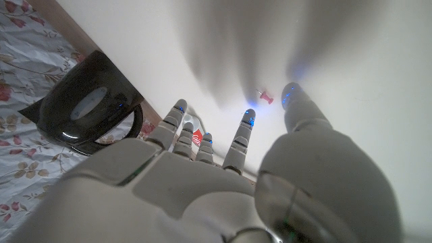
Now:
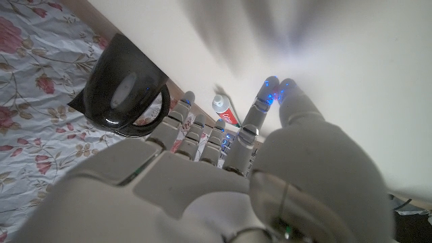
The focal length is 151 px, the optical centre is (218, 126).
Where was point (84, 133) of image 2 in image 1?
[34, 150]
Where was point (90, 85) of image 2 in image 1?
[52, 94]
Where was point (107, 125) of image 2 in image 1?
[63, 138]
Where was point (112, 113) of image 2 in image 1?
[71, 125]
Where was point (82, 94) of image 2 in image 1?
[40, 102]
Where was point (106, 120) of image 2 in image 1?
[63, 133]
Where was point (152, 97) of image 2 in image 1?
[122, 115]
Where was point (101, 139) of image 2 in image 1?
[55, 158]
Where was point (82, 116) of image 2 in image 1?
[35, 129]
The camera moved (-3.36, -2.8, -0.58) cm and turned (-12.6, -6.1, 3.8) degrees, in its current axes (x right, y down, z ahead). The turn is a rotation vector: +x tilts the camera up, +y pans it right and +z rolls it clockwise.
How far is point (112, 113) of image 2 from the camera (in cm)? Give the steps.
In image 1: (71, 125)
Lens distortion: small
Corrected for the turn = (71, 125) rotated by (12.6, 6.1, -3.8) degrees = (96, 102)
Shift in x = 96 - 112 = -16 px
Pixels from centre = 96 - 218 = -122 px
Depth = (focal length * move right - pixels from centre * move ahead) / shift = (151 * (-3.36) - (-122) * (-0.58)) / (-16) = (-507.36 - 70.76) / (-16) = -578.12 / (-16) = 36.1 cm
